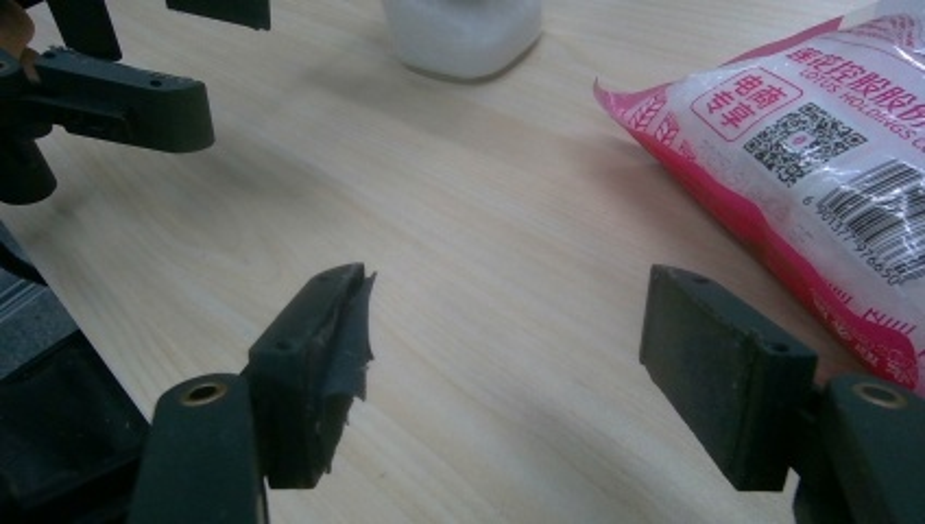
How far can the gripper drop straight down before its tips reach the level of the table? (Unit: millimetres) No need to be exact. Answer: About 49 mm.
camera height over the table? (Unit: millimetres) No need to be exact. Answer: About 143 mm.
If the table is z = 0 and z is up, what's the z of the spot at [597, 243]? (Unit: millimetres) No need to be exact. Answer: About 0 mm.
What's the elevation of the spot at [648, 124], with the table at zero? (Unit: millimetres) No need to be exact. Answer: About 23 mm.
